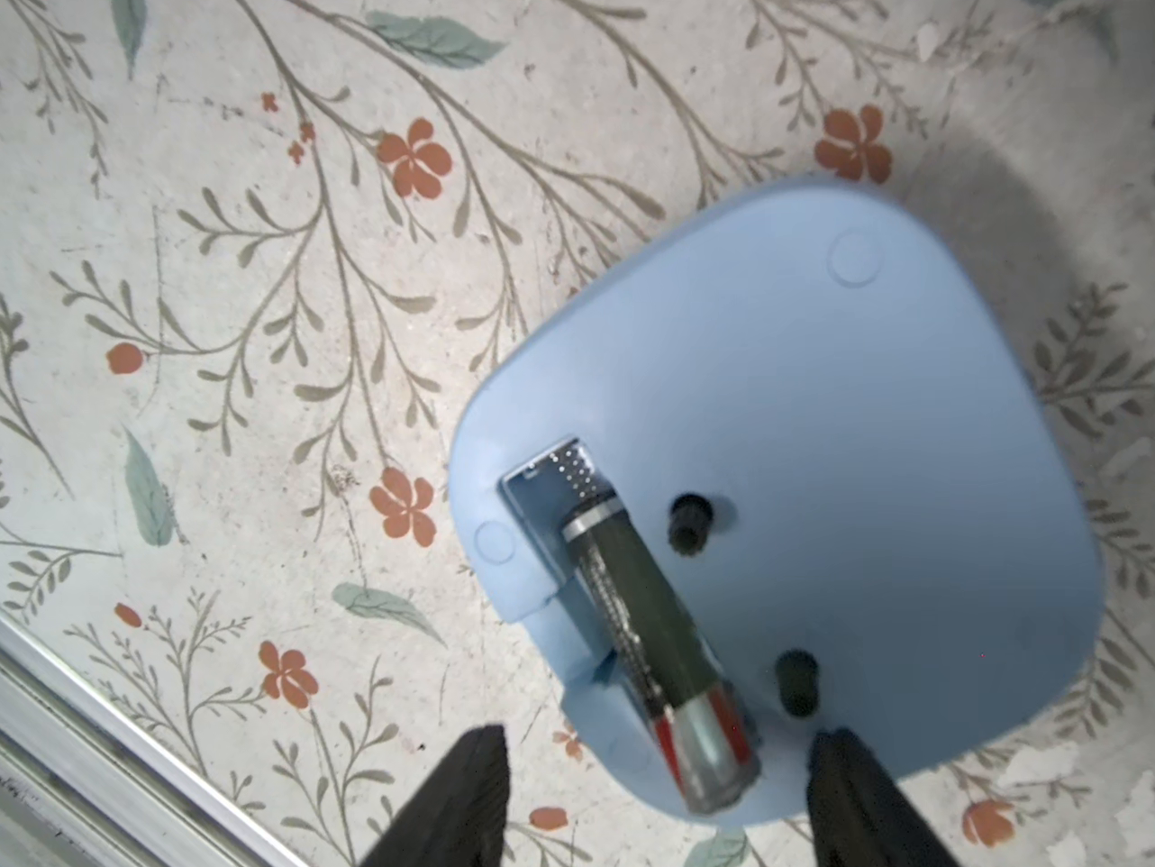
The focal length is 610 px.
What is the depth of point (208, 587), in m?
0.166
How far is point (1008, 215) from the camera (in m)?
0.114
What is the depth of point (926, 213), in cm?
11.6
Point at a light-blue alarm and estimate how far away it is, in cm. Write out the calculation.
Pixel: (809, 410)
Edges: (541, 652), (1023, 376)
Apparent size = √((1023 - 541)² + (652 - 376)²) = 555 px
True size ≈ 8.4 cm
Depth = focal length × true size / apparent size = 610 × 8.4 / 555 = 9.2 cm
